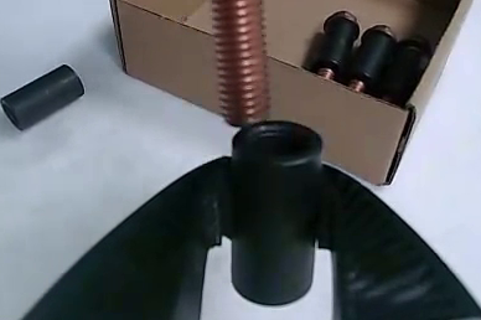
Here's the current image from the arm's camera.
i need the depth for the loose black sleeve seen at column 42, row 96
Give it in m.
0.267 m.

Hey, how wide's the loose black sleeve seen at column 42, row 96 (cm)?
1.8 cm.

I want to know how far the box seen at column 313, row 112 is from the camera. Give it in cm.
25.5 cm.

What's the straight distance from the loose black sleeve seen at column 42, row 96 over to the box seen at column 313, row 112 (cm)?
12.9 cm.

